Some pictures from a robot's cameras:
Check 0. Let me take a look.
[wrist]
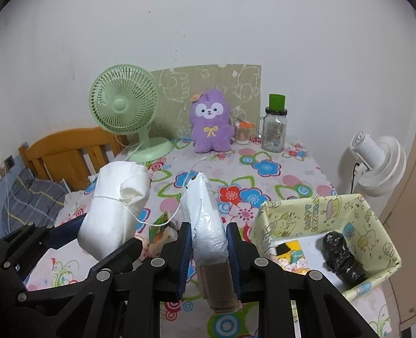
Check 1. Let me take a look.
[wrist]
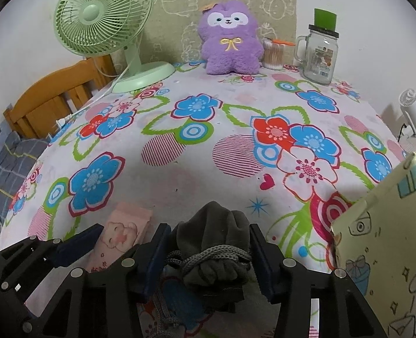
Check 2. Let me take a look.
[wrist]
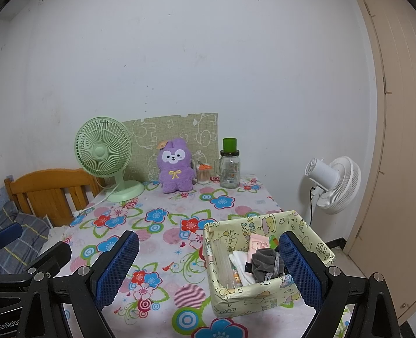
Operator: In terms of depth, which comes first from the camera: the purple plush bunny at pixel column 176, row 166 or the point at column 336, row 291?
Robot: The point at column 336, row 291
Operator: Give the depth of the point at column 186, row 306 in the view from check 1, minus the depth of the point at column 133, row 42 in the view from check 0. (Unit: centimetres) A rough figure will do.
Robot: -41 cm
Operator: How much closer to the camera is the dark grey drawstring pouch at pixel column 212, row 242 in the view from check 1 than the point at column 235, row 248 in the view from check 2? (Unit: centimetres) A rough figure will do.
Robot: 25 cm
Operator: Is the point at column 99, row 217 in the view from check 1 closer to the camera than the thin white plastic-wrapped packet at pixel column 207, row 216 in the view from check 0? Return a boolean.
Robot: False
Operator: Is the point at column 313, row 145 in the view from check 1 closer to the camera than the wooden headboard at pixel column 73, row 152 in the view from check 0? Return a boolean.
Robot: True
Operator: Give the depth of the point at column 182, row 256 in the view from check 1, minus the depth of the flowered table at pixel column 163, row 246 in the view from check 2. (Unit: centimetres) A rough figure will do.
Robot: -31 cm
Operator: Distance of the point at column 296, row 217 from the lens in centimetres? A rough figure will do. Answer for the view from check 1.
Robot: 13 cm
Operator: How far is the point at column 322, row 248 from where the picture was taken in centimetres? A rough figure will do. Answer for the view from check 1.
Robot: 11 cm
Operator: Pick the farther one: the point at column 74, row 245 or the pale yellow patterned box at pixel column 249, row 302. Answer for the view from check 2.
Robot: The point at column 74, row 245
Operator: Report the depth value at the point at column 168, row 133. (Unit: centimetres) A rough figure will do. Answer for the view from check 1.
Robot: 22 cm
